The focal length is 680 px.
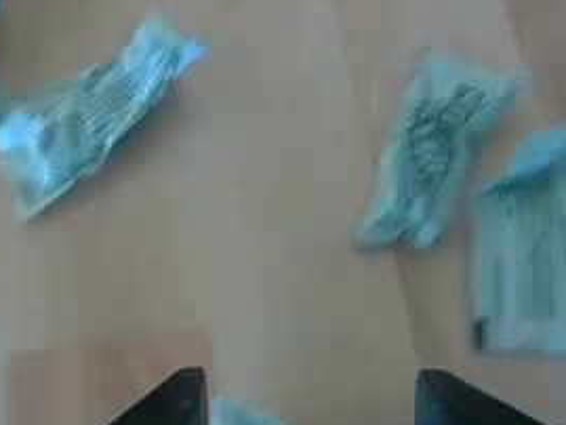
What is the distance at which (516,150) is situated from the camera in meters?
0.163

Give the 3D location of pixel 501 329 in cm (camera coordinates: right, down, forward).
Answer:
(4.7, 2.5, 14.8)

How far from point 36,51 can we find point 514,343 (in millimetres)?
131

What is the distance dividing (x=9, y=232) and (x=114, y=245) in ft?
0.077

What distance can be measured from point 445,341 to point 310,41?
0.269ft

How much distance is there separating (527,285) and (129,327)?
0.087m

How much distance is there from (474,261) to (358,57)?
0.060 m

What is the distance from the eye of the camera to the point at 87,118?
0.154 meters

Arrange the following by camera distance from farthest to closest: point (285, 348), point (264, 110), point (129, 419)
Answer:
point (264, 110)
point (285, 348)
point (129, 419)

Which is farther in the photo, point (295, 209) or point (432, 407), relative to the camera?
point (295, 209)

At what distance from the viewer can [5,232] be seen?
0.487 ft

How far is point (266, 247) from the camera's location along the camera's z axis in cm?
15.3

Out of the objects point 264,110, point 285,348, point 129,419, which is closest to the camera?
point 129,419

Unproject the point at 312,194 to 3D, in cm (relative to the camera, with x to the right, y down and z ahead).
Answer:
(0.7, -0.4, 15.9)

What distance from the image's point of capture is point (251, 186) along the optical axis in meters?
0.159

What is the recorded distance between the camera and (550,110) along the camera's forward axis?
0.175 metres

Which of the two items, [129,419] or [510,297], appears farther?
[510,297]

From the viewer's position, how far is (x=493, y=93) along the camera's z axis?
16.7 centimetres

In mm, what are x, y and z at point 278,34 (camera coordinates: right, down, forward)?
(-1, -44, 177)

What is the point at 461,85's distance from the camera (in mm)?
168

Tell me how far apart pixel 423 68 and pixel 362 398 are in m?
0.083

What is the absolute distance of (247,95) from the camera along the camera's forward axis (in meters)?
0.169

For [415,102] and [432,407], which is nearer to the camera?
[432,407]
